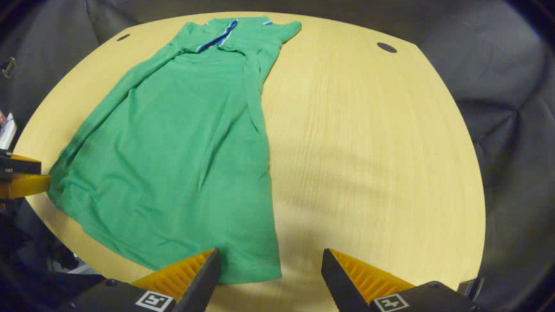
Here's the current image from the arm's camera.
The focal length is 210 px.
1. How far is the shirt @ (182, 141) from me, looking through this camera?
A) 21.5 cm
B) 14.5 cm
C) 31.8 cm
A
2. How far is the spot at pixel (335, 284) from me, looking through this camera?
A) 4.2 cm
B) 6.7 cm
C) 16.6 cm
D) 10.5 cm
D
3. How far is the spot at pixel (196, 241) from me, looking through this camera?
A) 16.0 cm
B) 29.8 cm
A
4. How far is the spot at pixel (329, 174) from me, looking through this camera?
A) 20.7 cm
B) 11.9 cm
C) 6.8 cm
A
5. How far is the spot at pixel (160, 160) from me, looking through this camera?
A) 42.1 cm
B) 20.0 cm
B
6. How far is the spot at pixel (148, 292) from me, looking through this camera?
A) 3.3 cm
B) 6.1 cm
B
